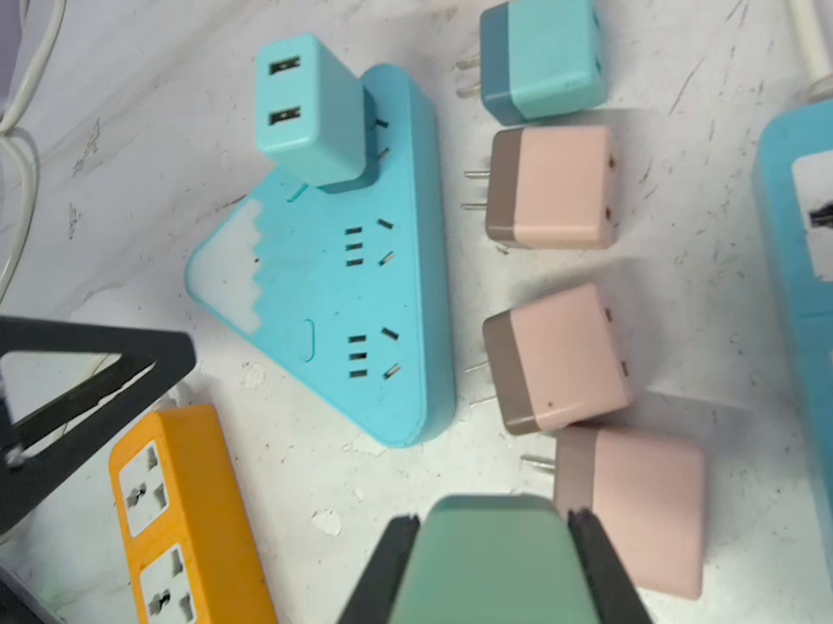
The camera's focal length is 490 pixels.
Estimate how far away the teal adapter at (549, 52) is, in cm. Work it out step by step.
True size: about 4.7 cm
Opposite edges: (480, 69), (601, 41)
Size in pixels = sqrt((601 - 480)^2 + (69 - 41)^2) = 124 px
Distance from the camera = focal length * true size / size in pixels = 490 * 4.7 / 124 = 18.6 cm
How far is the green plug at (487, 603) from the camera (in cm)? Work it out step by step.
True size: about 2.6 cm
Opposite edges: (394, 603), (593, 603)
Size in pixels = 593 - 394 = 199 px
Distance from the camera = focal length * true size / size in pixels = 490 * 2.6 / 199 = 6.4 cm
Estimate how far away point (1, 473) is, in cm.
15.3
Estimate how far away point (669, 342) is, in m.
0.178
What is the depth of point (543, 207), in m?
0.178
